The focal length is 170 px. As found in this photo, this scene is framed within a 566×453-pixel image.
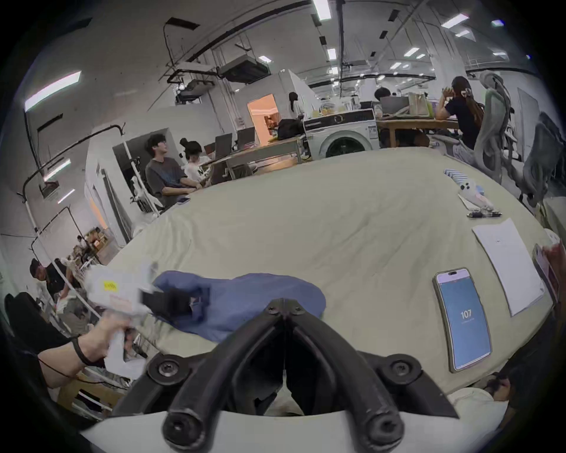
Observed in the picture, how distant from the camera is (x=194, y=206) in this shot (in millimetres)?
923

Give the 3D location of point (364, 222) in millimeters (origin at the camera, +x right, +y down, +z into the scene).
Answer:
(184, -9, 353)

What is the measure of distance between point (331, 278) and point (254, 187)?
2.337ft

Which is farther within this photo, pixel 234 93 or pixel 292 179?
pixel 234 93

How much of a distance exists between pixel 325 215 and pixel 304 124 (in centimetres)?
111.4

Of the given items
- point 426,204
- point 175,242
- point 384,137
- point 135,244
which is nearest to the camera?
point 426,204

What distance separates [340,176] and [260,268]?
51.4 centimetres

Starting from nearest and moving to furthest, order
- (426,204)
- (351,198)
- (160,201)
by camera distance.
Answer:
(426,204) < (351,198) < (160,201)

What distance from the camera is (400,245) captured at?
0.261 metres

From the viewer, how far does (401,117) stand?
901mm

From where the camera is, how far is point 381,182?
1.613 feet

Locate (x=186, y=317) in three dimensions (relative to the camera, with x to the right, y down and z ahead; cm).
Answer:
(-17.1, 16.2, 23.7)

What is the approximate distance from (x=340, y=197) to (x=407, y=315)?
15.23 inches

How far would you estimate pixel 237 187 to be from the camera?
100.4 cm

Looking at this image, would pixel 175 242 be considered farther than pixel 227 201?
No

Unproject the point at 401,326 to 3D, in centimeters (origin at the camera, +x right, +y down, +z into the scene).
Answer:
(15.1, 12.8, 15.4)

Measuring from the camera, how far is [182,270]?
0.398m

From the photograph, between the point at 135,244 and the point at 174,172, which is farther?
the point at 174,172

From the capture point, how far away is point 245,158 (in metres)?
1.419

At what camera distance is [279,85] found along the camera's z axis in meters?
4.644

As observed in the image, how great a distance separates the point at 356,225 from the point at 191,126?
6.252m

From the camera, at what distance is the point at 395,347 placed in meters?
0.136

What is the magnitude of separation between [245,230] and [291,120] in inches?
44.94
